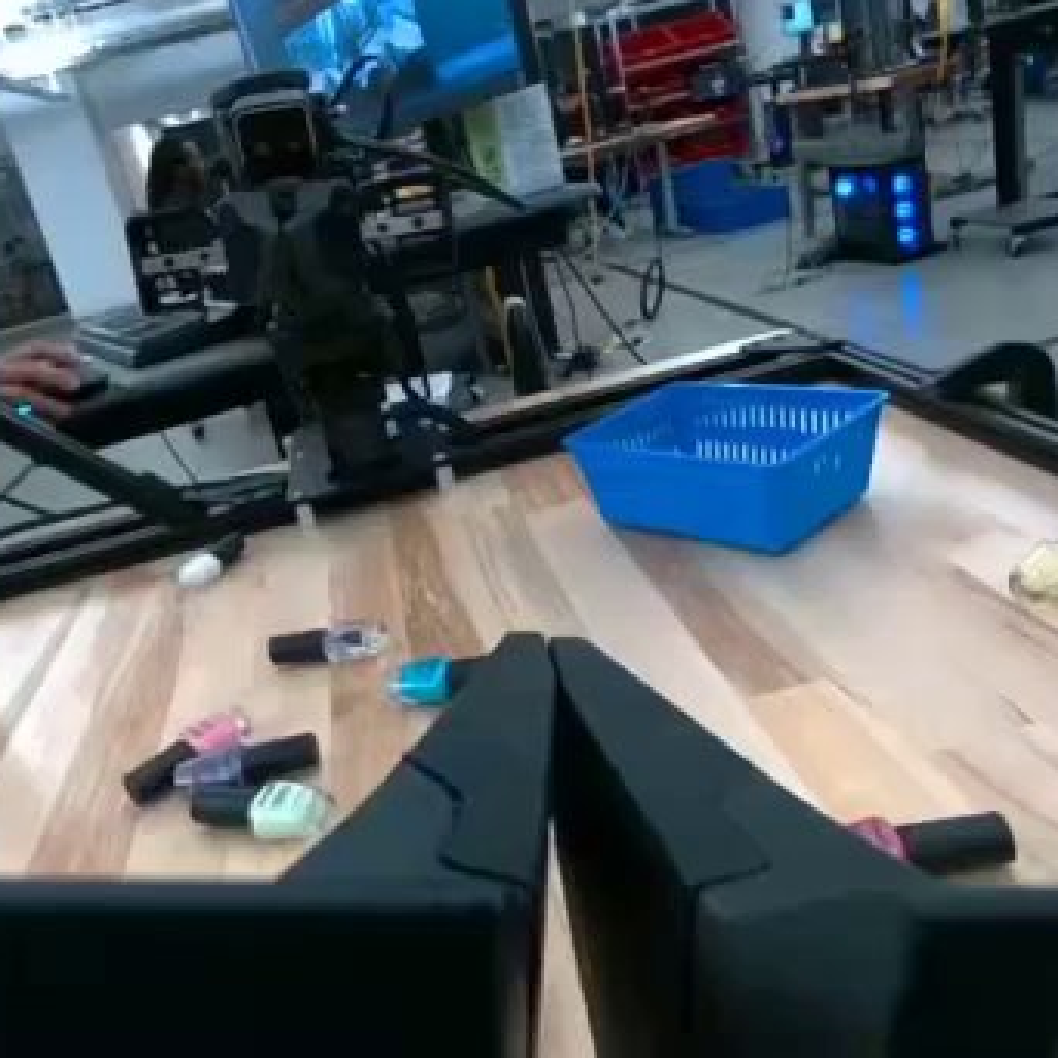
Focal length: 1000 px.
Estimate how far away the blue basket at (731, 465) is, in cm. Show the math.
Real size ~ 16.1 cm
Edge pixels: (576, 459), (869, 473)
Size in the image = sqrt((869 - 576)**2 + (473 - 459)**2) = 293 px
Distance from the camera = focal length * real size / size in the image = 1000 * 16.1 / 293 = 54.9 cm
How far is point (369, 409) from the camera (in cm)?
74.7
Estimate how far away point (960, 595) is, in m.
0.449
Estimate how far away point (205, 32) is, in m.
4.541
